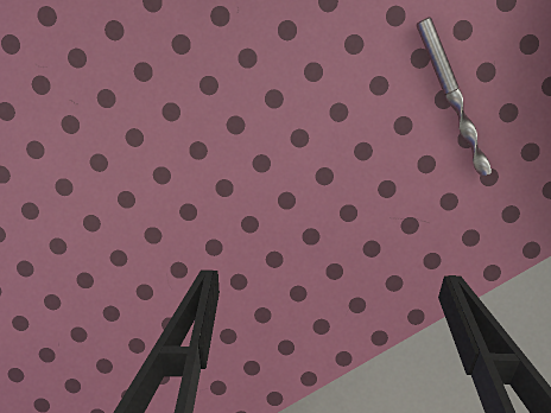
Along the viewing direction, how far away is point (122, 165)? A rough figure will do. Depth: 203 mm.
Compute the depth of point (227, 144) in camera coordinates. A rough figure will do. Depth: 199 mm.
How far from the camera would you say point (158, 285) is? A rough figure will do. Point (158, 285) sits about 214 mm away.
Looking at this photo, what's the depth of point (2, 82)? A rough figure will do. Maybe 197 mm.
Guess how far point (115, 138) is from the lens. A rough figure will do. I'd say 201 mm.
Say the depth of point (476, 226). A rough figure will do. I'd say 203 mm.
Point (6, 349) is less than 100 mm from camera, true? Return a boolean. false
